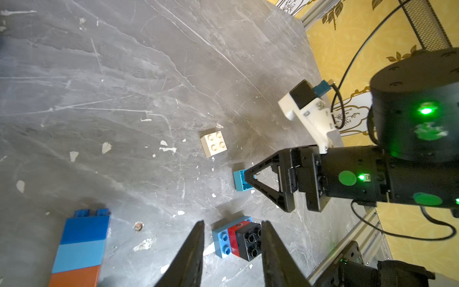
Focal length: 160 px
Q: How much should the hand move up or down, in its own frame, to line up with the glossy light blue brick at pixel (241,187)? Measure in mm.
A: 94 millimetres down
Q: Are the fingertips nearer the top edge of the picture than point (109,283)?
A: yes
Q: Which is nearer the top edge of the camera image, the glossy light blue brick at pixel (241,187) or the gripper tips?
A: the glossy light blue brick at pixel (241,187)
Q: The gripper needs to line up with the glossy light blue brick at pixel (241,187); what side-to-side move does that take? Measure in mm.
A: 17 millimetres right
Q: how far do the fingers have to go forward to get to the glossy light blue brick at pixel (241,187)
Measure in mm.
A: 136 millimetres
